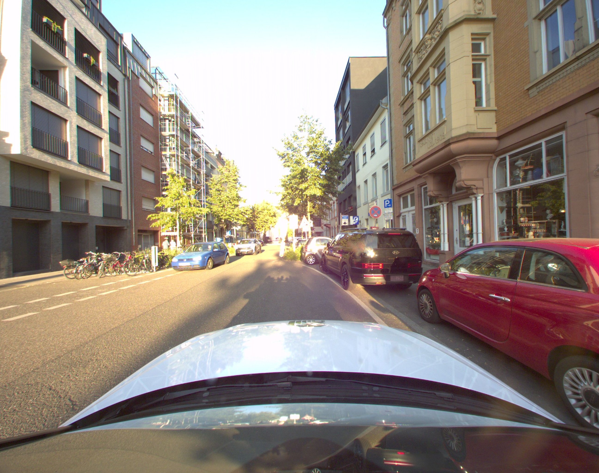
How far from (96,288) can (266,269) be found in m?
6.15

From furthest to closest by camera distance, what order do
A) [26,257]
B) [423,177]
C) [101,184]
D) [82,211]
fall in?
[101,184]
[82,211]
[26,257]
[423,177]

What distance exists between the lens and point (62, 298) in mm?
6546

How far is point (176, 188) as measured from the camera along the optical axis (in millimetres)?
15808

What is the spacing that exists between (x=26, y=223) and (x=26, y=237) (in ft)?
2.32

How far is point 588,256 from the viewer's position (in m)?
1.95

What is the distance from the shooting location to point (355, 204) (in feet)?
75.2

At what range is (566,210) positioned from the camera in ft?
17.7

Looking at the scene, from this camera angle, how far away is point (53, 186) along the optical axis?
41.8ft

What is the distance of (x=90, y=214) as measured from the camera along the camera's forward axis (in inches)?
590

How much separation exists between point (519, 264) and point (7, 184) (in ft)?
60.9

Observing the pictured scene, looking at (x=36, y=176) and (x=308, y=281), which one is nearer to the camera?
(x=308, y=281)

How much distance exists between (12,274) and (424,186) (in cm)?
2049

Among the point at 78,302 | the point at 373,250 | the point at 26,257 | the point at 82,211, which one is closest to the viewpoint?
the point at 373,250

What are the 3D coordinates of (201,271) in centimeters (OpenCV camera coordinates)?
(-492, 174, 1080)

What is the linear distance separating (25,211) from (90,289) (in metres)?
8.33

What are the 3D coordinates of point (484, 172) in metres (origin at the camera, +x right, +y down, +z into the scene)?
(5.97, -2.03, 7.40)

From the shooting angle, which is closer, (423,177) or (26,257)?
(423,177)

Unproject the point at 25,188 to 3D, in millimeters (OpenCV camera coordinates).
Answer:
(-14269, -2388, 11506)

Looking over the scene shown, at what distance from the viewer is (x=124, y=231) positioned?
18275 mm

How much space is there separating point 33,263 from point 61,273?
165 centimetres

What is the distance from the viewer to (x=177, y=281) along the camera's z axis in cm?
823
